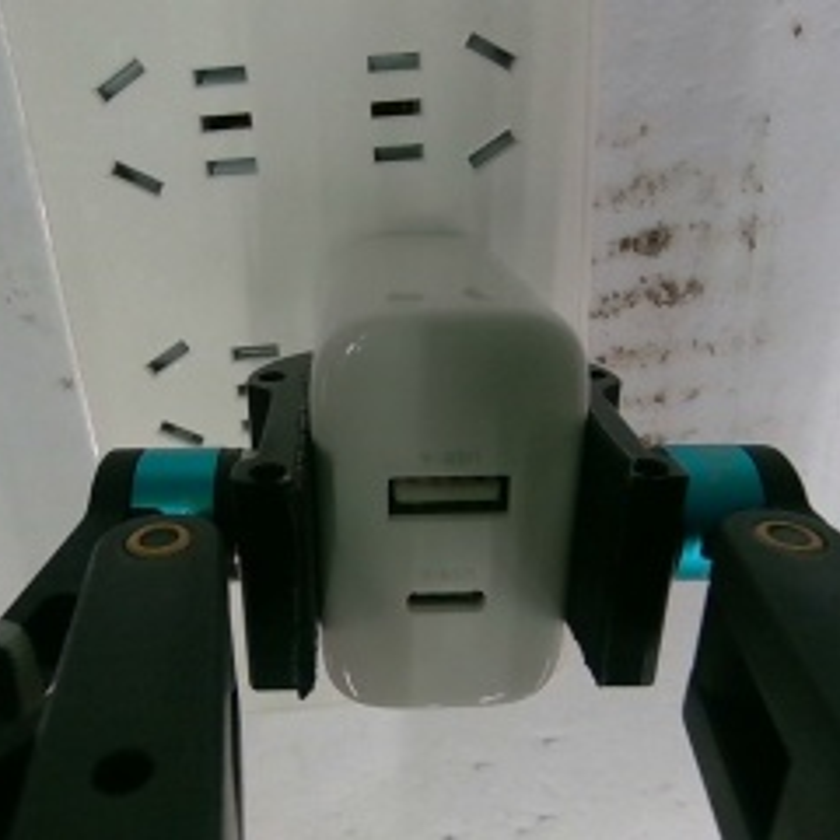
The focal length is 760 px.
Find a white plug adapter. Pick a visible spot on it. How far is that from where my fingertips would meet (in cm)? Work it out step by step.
Where the fingertips would meet: pixel (411, 477), depth ≈ 11.2 cm
White plug adapter: pixel (449, 358), depth ≈ 8.6 cm
Ahead = object depth − fingertip depth = 8.6 − 11.2 = -2.6 cm
Right of the fingertips ≈ 0.2 cm
Down from the fingertips ≈ -1.5 cm
Total distance = √(ahead² + right² + down²) = √((-2.6)² + 0.2² + (-1.5)²) = 3.0 cm
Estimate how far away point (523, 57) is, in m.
0.112
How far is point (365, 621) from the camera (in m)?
0.097
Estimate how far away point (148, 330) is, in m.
0.124
